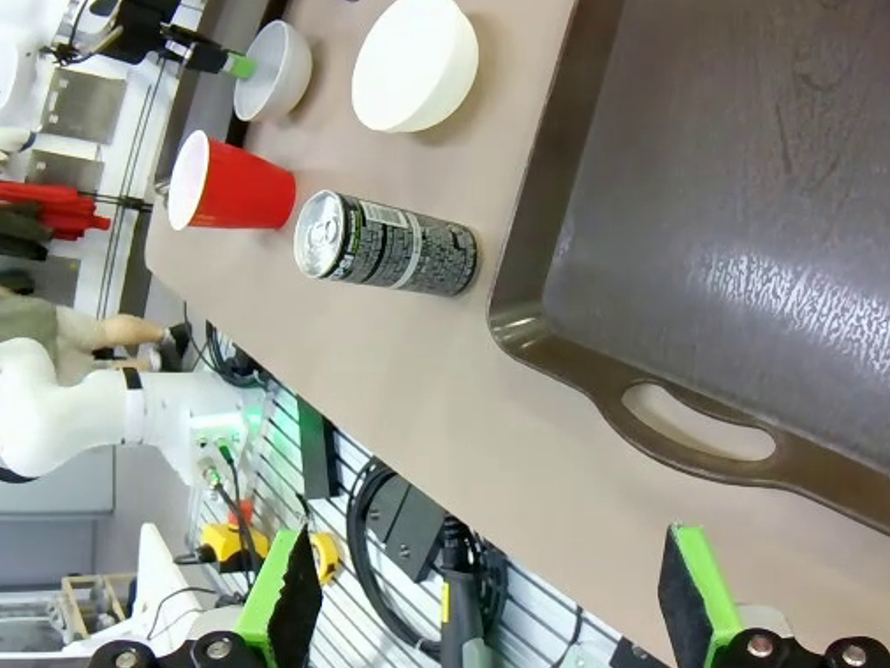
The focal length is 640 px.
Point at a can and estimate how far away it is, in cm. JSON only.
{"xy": [352, 239], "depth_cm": 35.1}
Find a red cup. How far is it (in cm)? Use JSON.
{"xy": [222, 187], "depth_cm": 54.5}
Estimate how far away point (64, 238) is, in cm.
314.1
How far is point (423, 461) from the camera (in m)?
0.46
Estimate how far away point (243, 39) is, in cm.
75.0
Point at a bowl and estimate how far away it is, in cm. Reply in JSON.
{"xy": [419, 58], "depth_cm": 41.5}
